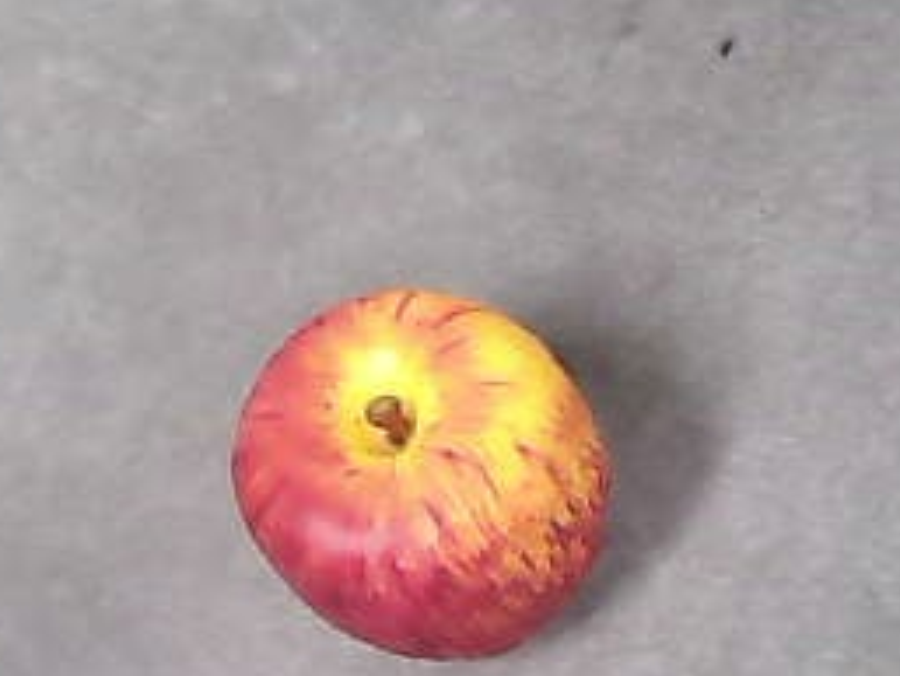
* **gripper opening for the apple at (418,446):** 7.5 cm.
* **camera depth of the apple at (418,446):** 29.7 cm.
